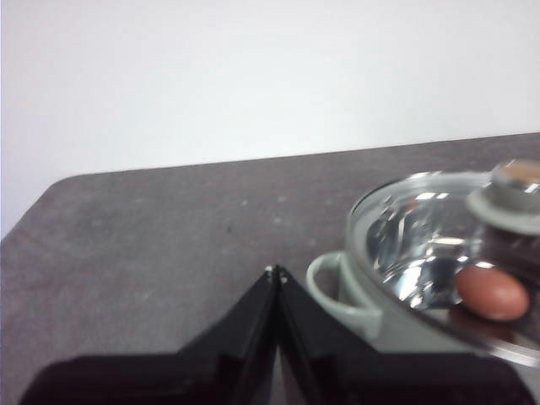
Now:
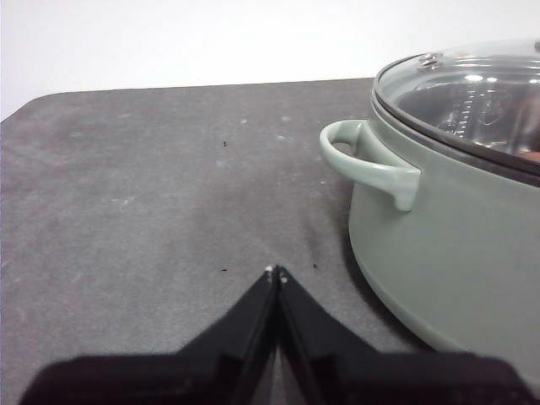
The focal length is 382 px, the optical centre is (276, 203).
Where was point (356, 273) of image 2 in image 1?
hidden
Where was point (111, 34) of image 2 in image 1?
[125, 124]
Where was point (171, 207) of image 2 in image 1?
[185, 300]
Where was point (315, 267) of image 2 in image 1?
hidden
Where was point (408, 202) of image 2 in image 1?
[374, 334]
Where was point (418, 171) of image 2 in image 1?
[380, 312]
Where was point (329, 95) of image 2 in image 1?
[320, 172]
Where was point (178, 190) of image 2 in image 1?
[190, 281]
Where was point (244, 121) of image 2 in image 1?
[245, 202]
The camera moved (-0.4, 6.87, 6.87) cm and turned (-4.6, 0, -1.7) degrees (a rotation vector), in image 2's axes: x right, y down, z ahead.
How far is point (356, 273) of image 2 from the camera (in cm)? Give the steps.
Match in image 1: hidden, so can't triangulate
Estimated depth ≈ 29.9 cm
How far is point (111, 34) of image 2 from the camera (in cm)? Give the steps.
Match in image 1: (125, 124)
Lens distortion: small
Without the rotation = (125, 124) rotated by (4.6, 0, 1.7) degrees = (125, 87)
Parallax in y = 87 - 34 = 53 px
Pixels from centre = 87 - 203 = -116 px
Depth = (focal length × move down - pixels from centre × move ahead) / parallax = (382 × 6.87 - (-116) × 6.87) / 53 = (2624.34 - (-796.92)) / 53 = 3421.26 / 53 = 64.6 cm
